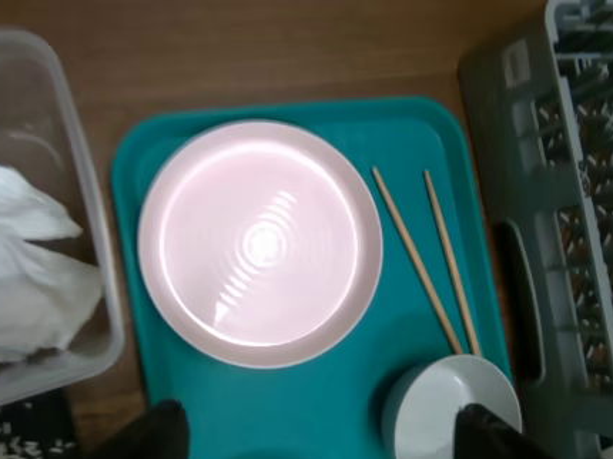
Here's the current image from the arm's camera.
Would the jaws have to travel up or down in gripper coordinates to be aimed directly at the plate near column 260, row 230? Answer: Down.
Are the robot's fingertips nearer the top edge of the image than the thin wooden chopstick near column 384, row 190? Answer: No.
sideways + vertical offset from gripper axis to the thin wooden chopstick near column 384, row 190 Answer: 5.3 cm to the right, 5.4 cm down.
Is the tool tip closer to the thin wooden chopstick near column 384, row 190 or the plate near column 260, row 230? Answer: The plate.
